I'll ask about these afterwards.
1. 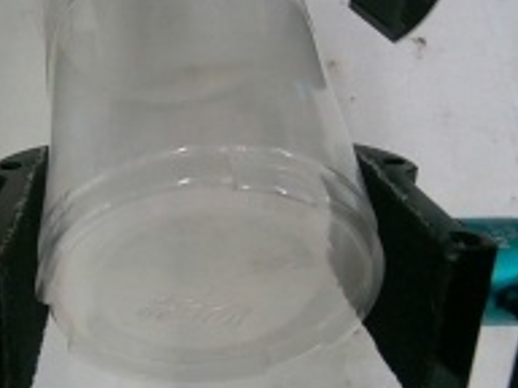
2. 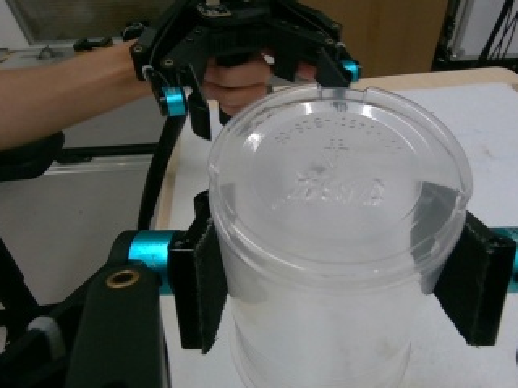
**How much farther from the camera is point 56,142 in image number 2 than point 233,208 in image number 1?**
34.1 centimeters.

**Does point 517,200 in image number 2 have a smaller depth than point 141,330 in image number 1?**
Nope.

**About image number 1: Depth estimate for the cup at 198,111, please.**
8.3 centimeters.

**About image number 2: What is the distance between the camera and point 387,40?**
179.2 centimeters.

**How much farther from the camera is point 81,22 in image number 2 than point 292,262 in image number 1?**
223.1 centimeters.

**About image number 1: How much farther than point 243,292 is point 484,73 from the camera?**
23.1 centimeters.

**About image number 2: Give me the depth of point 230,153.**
8.9 centimeters.

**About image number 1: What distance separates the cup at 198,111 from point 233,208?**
1.5 centimeters.

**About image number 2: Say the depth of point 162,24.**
22.5 centimeters.

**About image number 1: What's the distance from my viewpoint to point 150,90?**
8.6 centimeters.

